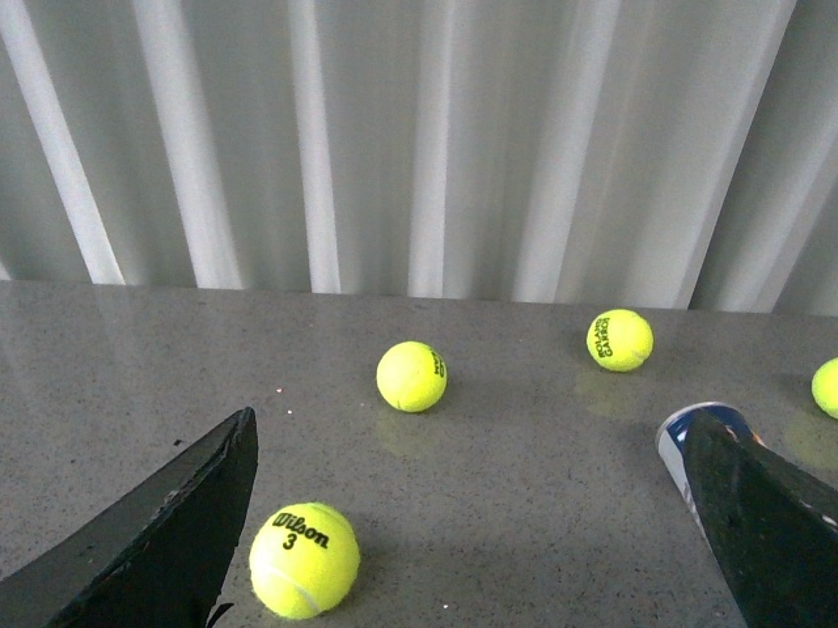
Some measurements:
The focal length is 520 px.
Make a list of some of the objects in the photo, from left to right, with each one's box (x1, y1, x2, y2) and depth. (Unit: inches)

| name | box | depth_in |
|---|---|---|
| yellow tennis ball | [249, 502, 360, 619] | 12.2 |
| yellow tennis ball | [376, 341, 448, 412] | 18.9 |
| yellow tennis ball | [587, 309, 653, 372] | 22.0 |
| yellow tennis ball | [812, 357, 838, 419] | 21.1 |

